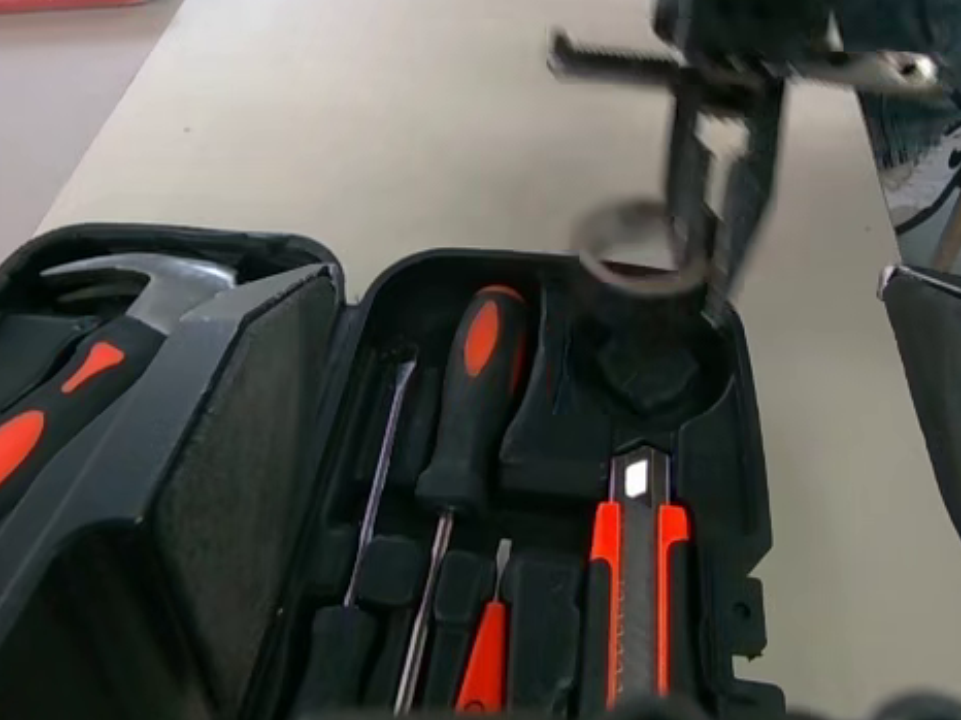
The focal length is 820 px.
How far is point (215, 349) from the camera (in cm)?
7.4
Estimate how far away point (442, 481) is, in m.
0.246
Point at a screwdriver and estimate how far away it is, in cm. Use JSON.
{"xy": [485, 368], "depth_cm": 27.4}
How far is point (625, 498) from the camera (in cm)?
24.6
